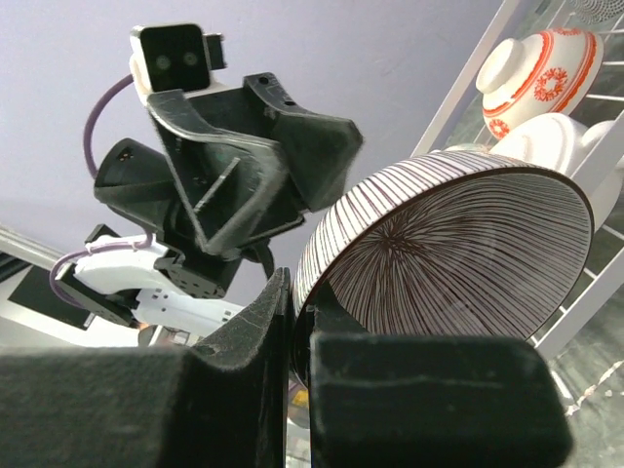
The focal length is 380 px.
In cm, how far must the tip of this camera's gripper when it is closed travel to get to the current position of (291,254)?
67.5

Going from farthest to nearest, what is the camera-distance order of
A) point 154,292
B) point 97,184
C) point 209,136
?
point 154,292
point 97,184
point 209,136

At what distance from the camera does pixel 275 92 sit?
0.246 meters

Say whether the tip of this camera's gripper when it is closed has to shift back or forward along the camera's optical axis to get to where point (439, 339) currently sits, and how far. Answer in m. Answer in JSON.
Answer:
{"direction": "back", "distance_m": 0.115}

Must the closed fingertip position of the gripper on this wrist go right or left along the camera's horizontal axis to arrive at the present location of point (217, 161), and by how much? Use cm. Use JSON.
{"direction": "left", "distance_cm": 5.0}

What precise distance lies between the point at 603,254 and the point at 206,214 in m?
0.279

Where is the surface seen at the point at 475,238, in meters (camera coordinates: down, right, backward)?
(0.003, 0.066, -0.162)

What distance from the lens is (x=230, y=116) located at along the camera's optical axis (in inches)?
9.62

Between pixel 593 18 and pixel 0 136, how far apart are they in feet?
3.179

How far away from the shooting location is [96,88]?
0.709 meters

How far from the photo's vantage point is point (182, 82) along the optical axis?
255 mm

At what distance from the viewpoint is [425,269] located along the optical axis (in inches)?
6.74

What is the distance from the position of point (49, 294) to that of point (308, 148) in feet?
3.249

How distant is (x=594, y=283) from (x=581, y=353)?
80mm

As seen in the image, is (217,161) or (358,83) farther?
(358,83)

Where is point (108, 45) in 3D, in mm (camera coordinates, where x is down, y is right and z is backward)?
(-333, -377, -679)

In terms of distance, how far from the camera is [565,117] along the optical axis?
0.248 meters

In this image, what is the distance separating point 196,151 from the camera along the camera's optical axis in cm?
21.5

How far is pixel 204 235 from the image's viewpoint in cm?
20.5

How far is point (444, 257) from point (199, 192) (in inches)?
5.19

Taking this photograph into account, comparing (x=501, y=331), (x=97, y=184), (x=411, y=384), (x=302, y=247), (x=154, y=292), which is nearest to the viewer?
(x=411, y=384)

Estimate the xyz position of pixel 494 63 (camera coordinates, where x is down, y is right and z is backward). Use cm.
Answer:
(-15.3, 16.0, -34.7)

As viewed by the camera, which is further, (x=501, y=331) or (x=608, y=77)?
(x=608, y=77)

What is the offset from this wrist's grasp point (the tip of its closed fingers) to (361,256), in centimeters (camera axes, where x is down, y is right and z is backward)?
(-0.6, 2.1, -1.4)

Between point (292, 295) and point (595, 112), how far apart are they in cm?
34.6

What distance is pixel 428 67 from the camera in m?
0.668

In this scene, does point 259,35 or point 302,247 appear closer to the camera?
point 259,35
